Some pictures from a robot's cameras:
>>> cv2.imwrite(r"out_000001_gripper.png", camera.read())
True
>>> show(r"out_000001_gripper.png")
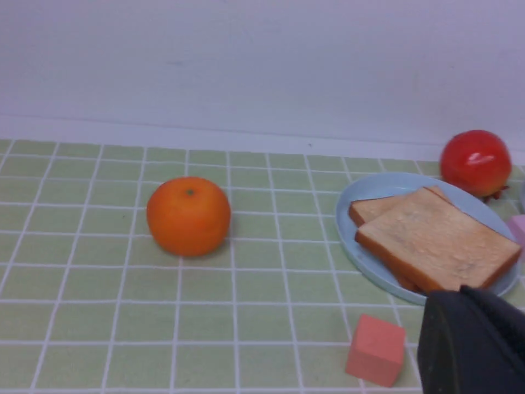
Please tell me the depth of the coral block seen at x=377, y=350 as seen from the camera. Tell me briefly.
Depth: 36.7 centimetres.
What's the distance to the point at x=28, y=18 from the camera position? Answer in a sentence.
I'd estimate 52.3 centimetres.
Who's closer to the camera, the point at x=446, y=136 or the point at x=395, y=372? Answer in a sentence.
I'd say the point at x=395, y=372.
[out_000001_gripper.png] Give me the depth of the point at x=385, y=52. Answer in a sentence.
The depth is 57.8 centimetres.
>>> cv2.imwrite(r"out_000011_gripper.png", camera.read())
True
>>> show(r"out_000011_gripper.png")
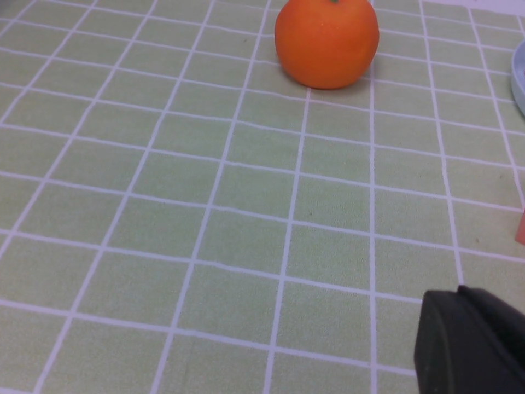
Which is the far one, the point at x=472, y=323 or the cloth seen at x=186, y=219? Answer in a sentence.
The cloth seen at x=186, y=219 is deeper.
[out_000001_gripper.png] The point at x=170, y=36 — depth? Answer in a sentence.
I'd say 54.7 centimetres.
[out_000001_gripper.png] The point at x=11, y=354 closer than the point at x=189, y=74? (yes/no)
yes
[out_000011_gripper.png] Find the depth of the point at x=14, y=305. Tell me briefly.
23.7 centimetres or so.
